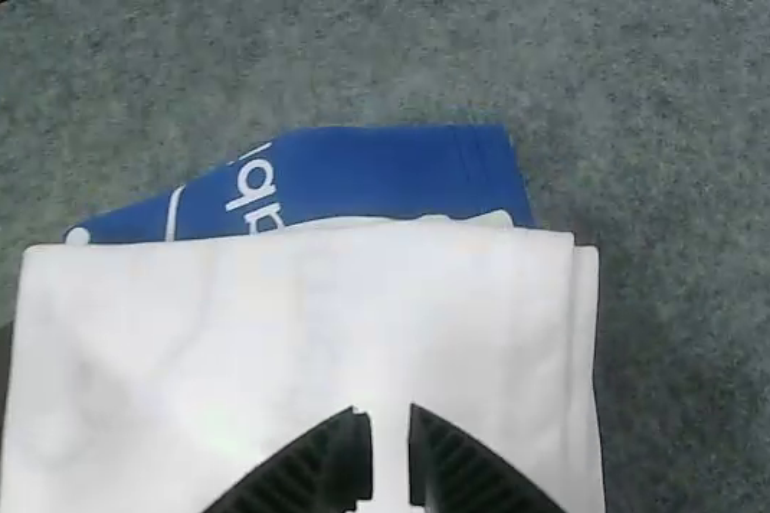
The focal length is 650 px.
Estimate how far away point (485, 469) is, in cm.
11.4
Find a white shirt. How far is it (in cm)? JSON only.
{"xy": [249, 332], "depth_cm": 19.0}
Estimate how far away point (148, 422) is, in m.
0.189
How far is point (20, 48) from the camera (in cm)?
31.9
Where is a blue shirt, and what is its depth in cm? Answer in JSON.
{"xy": [349, 173], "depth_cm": 20.2}
